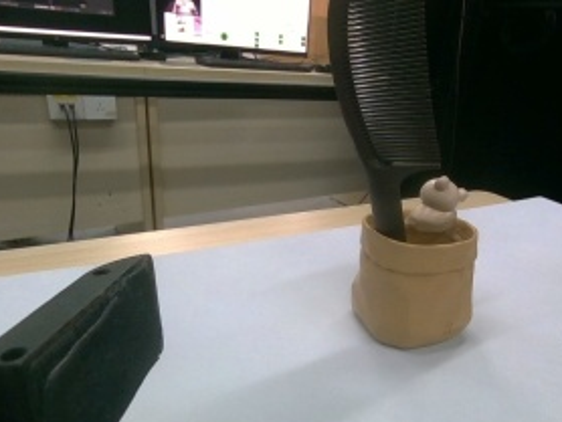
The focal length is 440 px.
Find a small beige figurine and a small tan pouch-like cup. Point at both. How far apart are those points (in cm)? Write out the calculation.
Small beige figurine: at (433, 217), depth ≈ 30.4 cm
Small tan pouch-like cup: at (411, 287), depth ≈ 27.0 cm
Offset in the image plane ≈ 5.1 cm
Depth offset = 30.4 - 27.0 = 3.4 cm
Straight-line distance = √(offset in the image plane² + depth offset²) = √(5.1² + 3.4²) = 6.1 cm
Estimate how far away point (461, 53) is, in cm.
140.1
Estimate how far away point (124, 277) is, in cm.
8.0
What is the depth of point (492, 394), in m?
0.261
